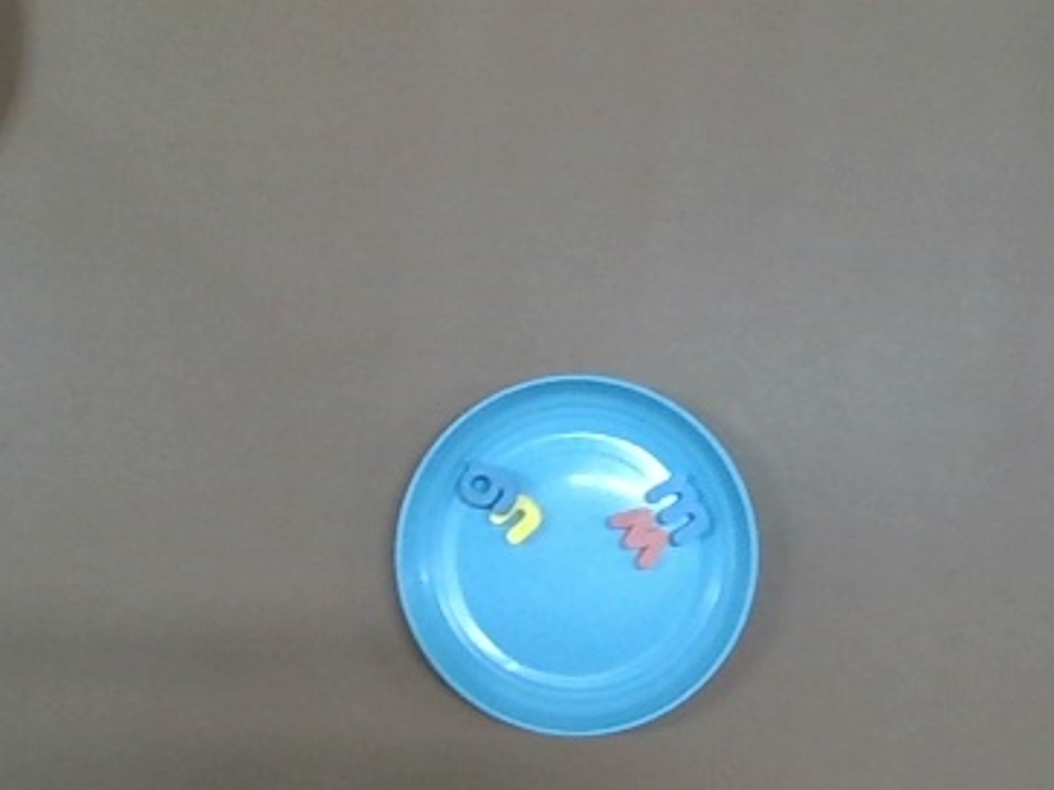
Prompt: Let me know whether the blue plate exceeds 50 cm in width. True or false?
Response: false

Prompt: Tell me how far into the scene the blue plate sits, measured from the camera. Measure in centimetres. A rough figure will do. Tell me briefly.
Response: 63 cm.

